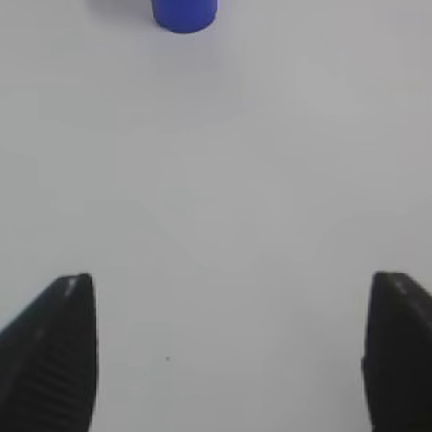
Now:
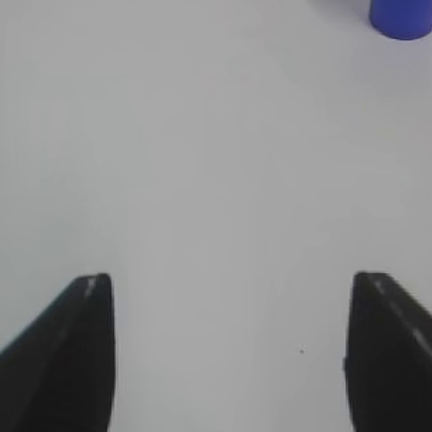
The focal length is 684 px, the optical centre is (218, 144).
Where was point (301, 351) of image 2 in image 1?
[169, 362]
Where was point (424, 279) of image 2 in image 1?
[265, 253]
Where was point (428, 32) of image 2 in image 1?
[212, 20]
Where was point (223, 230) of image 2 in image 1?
[62, 267]
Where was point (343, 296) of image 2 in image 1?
[195, 294]
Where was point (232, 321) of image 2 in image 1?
hidden
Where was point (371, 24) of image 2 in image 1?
[158, 23]
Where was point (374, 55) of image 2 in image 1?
[168, 53]
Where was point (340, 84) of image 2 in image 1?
[143, 89]
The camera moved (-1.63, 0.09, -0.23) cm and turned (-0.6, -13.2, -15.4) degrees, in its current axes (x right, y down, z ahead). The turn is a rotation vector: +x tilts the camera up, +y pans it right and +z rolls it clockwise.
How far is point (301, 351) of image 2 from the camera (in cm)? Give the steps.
Same point in image 1: (169, 362)
Lens distortion: small
Corrected for the turn = (169, 362) rotated by (0.6, 13.2, 15.4) degrees = (270, 355)
Disparity in x = 270 - 301 = -31 px
Pixels from centre = 270 - 218 = 52 px
Depth = (focal length × move right - pixels from centre × move ahead) / disparity = (684 × (-1.63) - 52 × (-0.23)) / (-31) = (-1114.92 - (-11.96)) / (-31) = -1102.96 / (-31) = 35.6 cm
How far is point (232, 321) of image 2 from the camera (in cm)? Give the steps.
Same point in image 1: hidden, so can't triangulate
Depth by eye ≈ 37.4 cm
